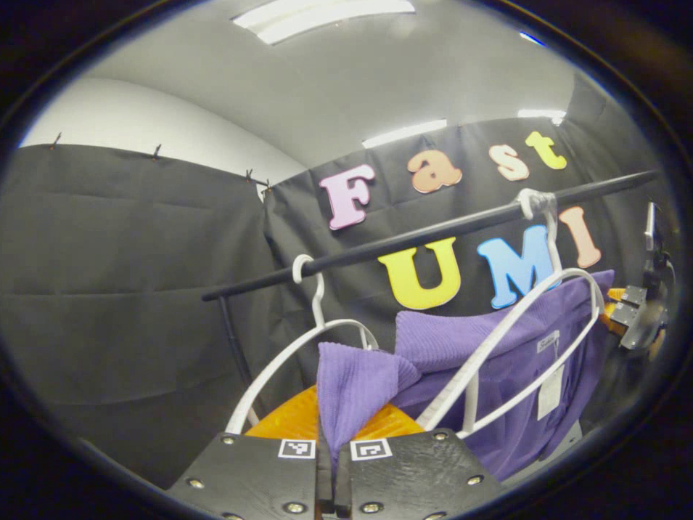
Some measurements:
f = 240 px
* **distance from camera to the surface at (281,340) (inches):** 39.5
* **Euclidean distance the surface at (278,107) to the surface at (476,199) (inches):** 83.7
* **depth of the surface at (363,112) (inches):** 81.1
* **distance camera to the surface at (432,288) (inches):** 34.0
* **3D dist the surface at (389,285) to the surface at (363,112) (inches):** 88.3
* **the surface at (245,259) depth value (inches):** 41.1
